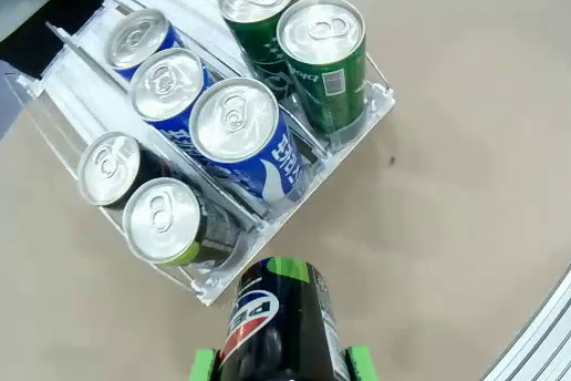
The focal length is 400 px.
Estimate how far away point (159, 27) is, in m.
0.236
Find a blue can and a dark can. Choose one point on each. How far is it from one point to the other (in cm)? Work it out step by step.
Blue can: at (240, 130), depth ≈ 21.4 cm
Dark can: at (117, 165), depth ≈ 24.4 cm
Difference in the image plane ≈ 8.6 cm
Depth difference = 24.4 - 21.4 = 3.0 cm
Straight-line distance = √(difference in the image plane² + depth difference²) = √(8.6² + 3.0²) = 9.1 cm
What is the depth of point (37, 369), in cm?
38.2
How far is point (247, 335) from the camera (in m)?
0.136
